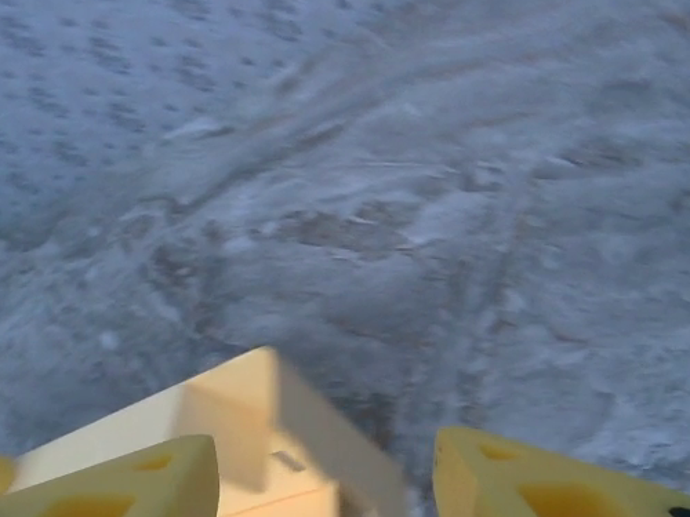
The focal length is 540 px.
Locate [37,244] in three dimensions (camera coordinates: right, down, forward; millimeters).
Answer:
(-398, -18, 676)

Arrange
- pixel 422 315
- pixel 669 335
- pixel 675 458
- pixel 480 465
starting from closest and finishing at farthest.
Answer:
pixel 480 465 → pixel 675 458 → pixel 669 335 → pixel 422 315

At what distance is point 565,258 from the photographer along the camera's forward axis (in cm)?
26.4

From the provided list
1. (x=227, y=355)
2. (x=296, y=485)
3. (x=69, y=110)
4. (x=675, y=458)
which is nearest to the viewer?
(x=675, y=458)

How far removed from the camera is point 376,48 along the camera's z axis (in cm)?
44.1

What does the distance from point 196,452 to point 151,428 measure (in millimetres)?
155

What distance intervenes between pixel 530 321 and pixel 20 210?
77.5 centimetres

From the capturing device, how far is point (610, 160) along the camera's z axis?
27.5cm

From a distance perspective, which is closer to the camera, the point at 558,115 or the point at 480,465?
the point at 480,465

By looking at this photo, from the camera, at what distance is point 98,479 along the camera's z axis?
72mm

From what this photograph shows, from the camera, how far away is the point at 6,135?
0.637 metres

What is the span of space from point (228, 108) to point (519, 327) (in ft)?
1.289

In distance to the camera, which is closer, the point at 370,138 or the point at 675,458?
the point at 675,458

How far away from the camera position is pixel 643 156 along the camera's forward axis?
0.265 meters

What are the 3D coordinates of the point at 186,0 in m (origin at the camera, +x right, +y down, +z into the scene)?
(-0.143, -0.234, 0.477)

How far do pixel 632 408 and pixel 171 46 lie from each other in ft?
1.616

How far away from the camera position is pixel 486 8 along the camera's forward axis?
38.5 cm

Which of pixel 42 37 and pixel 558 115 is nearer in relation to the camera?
pixel 558 115

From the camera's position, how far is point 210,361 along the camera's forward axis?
0.375m

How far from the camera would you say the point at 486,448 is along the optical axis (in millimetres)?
83

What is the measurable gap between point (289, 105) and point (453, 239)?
0.238m

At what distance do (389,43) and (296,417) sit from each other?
1.096 feet

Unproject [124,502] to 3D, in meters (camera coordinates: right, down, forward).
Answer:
(-0.029, 0.032, 0.069)
